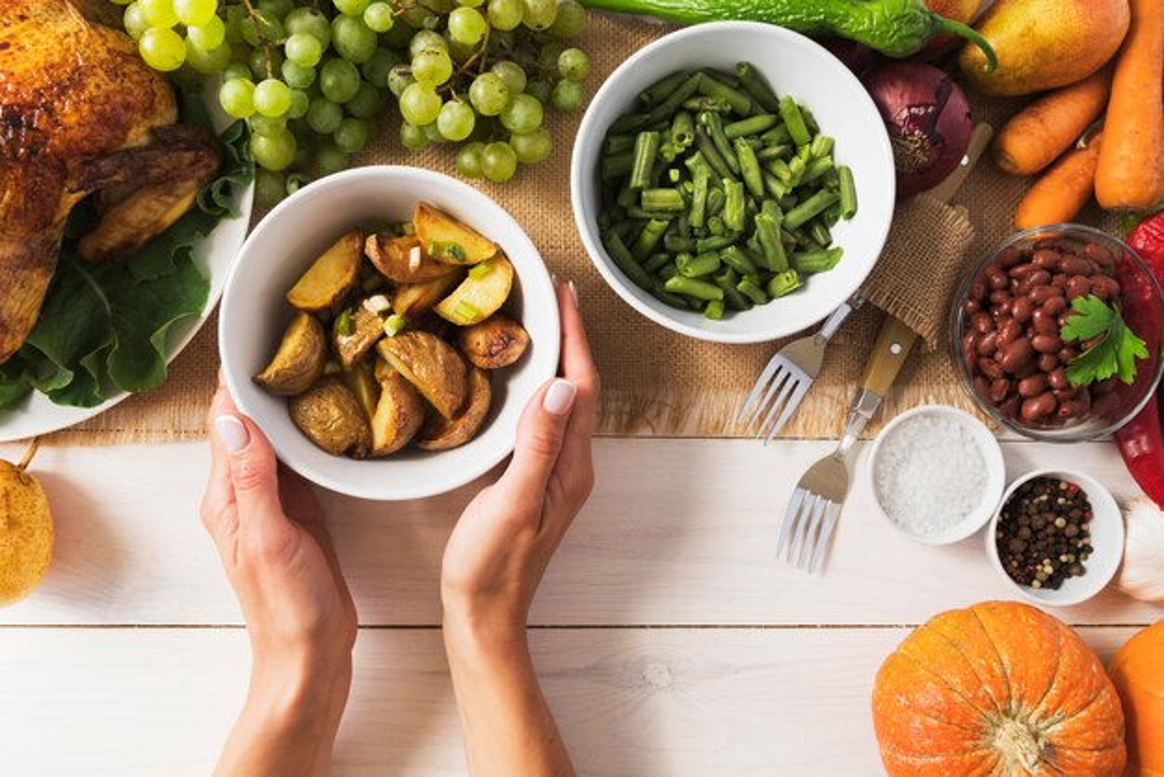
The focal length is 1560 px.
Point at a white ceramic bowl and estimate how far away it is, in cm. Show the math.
Pixel: (272, 316)
Edges: (268, 216), (510, 450)
Size in pixels = √((510 - 268)² + (450 - 216)²) = 337 px
Physical size ≈ 14.3 cm
Distance = focal length · physical size / size in pixels = 1560 · 14.3 / 337 = 66.2 cm
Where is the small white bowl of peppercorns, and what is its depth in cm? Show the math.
Pixel: (1057, 538)
Edges: (1031, 473), (1083, 601)
Size in pixels = √((1083 - 1031)² + (601 - 473)²) = 138 px
Physical size ≈ 6.5 cm
Distance = focal length · physical size / size in pixels = 1560 · 6.5 / 138 = 73.5 cm
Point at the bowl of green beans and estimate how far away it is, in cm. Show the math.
Pixel: (731, 183)
Edges: (590, 108), (876, 257)
Size in pixels = √((876 - 590)² + (257 - 108)²) = 322 px
Physical size ≈ 14.4 cm
Distance = focal length · physical size / size in pixels = 1560 · 14.4 / 322 = 69.8 cm
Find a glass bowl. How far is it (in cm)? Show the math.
Pixel: (1066, 402)
Edges: (1034, 227), (1086, 439)
Size in pixels = √((1086 - 1034)² + (439 - 227)²) = 218 px
Physical size ≈ 10.1 cm
Distance = focal length · physical size / size in pixels = 1560 · 10.1 / 218 = 72.3 cm
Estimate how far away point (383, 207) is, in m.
0.677
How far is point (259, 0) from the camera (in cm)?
67.7
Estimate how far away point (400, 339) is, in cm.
66.0
